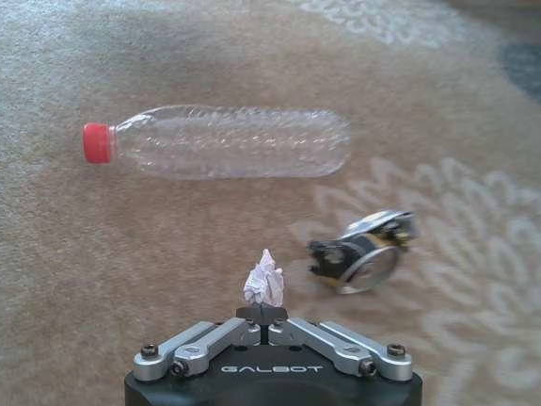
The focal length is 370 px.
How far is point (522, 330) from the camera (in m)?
0.298
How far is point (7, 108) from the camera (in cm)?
34.9
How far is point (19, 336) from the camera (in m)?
0.225
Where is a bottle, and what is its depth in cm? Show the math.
Position in the image: (177, 141)
Endpoints: (84, 142), (346, 142)
Span in pixels = 346 - 84 = 262 px
Real span ≈ 22.4 cm
Distance from the camera = focal length × real span / span in pixels = 370 × 22.4 / 262 = 31.6 cm
